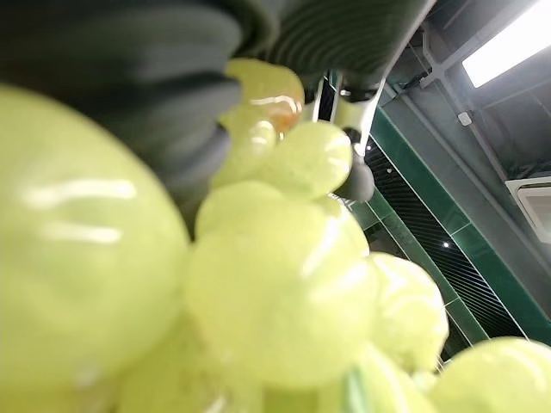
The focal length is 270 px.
<question>Find the distance between pixel (244, 168) and the camera. Roughly is fine.</question>
<answer>Approx. 7 centimeters</answer>
<question>What's the distance from my viewpoint to pixel (254, 42)? Roughly is fine.</question>
<answer>Approx. 7 centimeters</answer>
<question>Pixel (176, 238) closer than 3 centimeters to the lens?</question>
<answer>No</answer>
